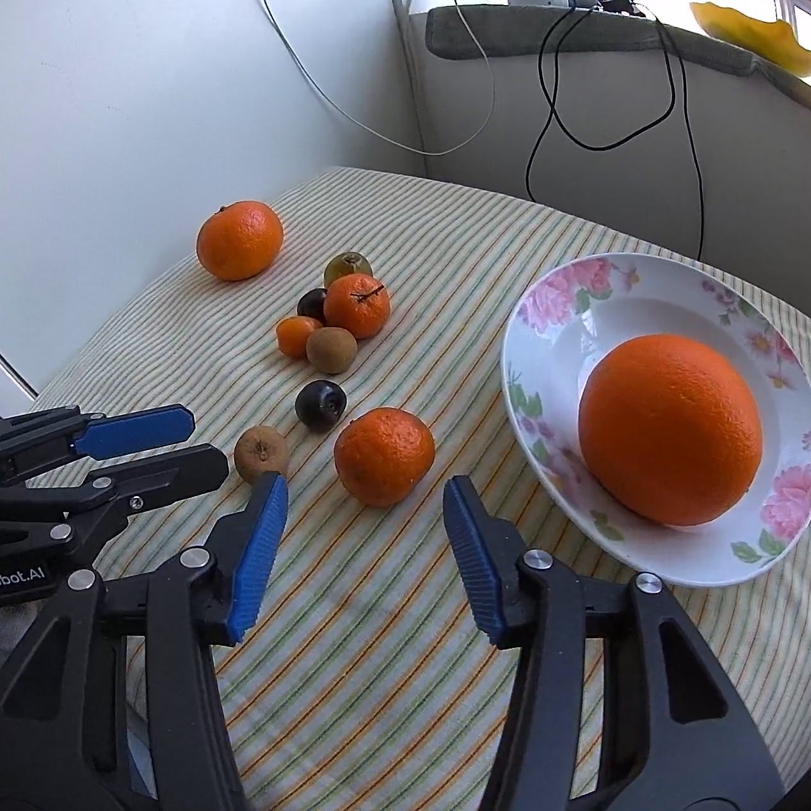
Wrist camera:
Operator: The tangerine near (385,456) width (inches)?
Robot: 1.3in, roughly.
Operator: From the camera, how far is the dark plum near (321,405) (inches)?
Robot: Roughly 7.0in from the viewpoint.
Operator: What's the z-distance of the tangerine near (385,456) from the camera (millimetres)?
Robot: 135mm.
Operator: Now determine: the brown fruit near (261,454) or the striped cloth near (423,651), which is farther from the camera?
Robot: The brown fruit, it's more distant.
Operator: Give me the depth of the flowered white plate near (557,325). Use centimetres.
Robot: The flowered white plate near (557,325) sits about 17.4cm away.
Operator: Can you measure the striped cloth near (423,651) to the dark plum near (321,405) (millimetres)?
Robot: That's roughly 113mm.
